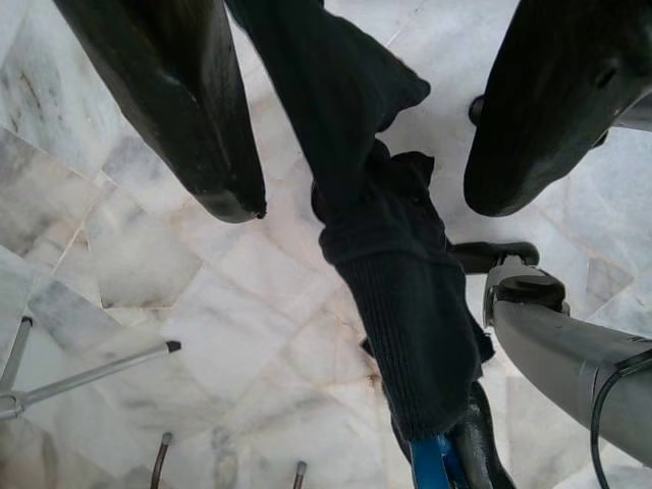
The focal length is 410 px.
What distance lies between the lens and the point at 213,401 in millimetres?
992

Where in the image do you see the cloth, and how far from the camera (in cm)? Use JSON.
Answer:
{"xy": [386, 255], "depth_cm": 8.4}

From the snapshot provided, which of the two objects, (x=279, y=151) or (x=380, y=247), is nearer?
(x=380, y=247)

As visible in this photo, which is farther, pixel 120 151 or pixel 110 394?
pixel 110 394

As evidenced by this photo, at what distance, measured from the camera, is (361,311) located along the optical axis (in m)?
0.089

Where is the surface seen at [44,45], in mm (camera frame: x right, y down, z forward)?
(-541, -397, 771)

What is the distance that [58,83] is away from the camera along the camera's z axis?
0.790 meters

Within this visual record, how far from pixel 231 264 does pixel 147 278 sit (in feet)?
0.669

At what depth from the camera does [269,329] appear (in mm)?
907

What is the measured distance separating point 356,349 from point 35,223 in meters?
0.770

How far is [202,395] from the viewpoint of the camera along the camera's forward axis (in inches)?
38.94

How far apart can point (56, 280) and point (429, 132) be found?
0.882m

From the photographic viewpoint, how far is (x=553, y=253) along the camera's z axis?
2.481 feet

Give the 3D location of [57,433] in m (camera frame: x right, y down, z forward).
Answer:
(-0.718, 0.491, 1.072)

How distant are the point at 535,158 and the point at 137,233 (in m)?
0.914

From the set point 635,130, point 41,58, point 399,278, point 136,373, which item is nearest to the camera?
point 399,278

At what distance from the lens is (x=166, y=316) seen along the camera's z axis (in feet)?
3.031

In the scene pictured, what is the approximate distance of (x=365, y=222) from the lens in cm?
8.9
